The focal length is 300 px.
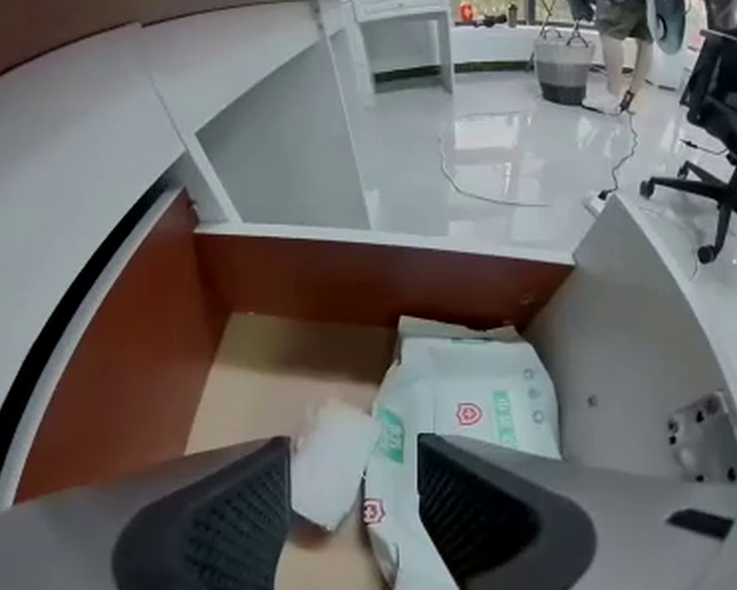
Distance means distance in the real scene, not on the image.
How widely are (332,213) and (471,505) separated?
80.7cm

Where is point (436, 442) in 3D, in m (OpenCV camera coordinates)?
(0.021, 0.046, 0.088)

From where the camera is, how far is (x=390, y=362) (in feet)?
0.79

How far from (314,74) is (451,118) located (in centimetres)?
145.8

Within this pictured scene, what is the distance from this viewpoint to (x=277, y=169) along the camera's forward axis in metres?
0.71

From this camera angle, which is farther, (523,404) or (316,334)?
(316,334)

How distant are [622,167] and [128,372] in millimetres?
1824

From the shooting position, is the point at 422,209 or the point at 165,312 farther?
the point at 422,209

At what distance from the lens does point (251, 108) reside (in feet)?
1.92

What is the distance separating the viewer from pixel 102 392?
4.32 inches

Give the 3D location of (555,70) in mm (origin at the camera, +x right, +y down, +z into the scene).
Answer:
(1218, -1459, 1513)

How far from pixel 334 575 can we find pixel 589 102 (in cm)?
273.7

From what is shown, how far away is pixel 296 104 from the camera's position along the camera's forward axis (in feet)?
1.89

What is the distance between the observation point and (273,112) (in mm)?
591

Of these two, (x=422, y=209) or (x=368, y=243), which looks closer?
(x=368, y=243)

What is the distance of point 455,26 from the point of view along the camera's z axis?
81.92 inches

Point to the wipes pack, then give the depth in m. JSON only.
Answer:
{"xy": [477, 412], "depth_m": 0.184}

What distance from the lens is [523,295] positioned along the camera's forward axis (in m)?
0.22
